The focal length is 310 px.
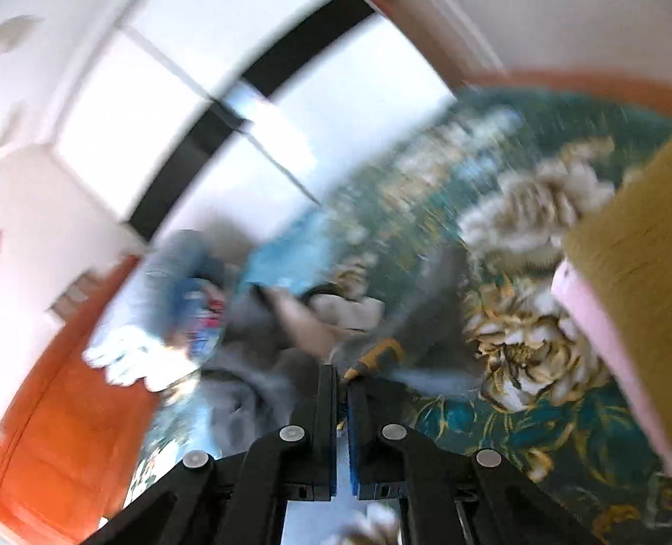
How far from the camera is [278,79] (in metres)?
1.42

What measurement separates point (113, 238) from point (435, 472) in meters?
2.29

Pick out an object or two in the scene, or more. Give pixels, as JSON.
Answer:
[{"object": "mustard pillow", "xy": [657, 276]}]

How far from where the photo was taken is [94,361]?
99.9 centimetres

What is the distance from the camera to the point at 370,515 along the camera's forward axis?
259 millimetres

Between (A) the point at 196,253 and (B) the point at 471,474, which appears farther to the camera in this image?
(A) the point at 196,253

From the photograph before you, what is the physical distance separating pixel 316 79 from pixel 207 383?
1.59 metres

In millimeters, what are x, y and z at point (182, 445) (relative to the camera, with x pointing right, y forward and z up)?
(-475, 745, -521)

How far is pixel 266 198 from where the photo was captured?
5.815ft

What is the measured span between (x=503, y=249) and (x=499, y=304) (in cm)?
10.5

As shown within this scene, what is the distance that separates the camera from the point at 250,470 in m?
0.06

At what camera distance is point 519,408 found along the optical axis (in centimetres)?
23.9

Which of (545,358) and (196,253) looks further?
(196,253)

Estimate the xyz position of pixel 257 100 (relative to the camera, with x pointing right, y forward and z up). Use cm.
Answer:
(-42.9, 147.5, 96.1)

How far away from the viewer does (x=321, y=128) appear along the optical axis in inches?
61.93

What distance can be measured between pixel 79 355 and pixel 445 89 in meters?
2.30

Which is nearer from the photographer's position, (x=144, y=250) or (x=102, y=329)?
(x=102, y=329)

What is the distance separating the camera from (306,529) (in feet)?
0.96
